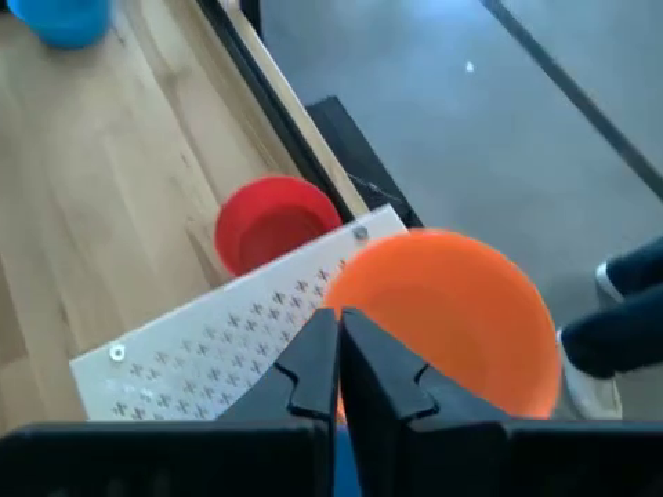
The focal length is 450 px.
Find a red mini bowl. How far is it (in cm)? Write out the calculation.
Pixel: (279, 213)
Opposite edges: (215, 245), (320, 191)
Span in the image = sqrt((320 - 215)^2 + (245 - 191)^2) = 118 px
True span: about 11.5 cm
Distance = focal length * true span / span in the image = 450 * 11.5 / 118 = 43.9 cm
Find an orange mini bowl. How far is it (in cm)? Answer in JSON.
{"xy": [433, 283], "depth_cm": 24.6}
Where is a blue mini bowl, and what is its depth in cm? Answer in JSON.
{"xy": [71, 22], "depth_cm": 52.3}
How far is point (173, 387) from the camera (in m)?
0.27
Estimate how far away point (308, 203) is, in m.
0.45
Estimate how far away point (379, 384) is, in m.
0.07
